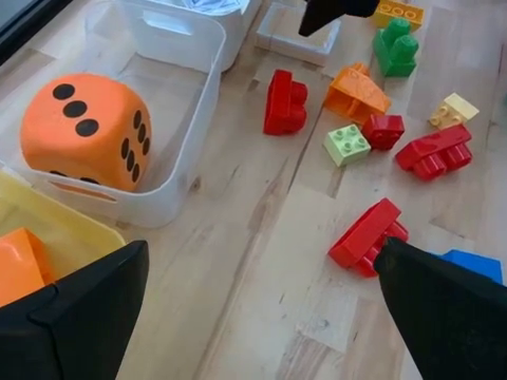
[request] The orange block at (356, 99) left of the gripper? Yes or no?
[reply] No
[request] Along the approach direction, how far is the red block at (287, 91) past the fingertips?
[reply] 26.7cm
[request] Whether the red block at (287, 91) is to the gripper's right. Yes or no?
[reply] Yes
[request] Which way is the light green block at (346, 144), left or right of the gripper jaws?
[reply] Right
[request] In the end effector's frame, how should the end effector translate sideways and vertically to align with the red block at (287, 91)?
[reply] Right: 4.7cm and up: 3.4cm
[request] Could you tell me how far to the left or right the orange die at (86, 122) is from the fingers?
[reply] Left: 11.9cm
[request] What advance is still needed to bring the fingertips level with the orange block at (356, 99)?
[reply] 26.6cm
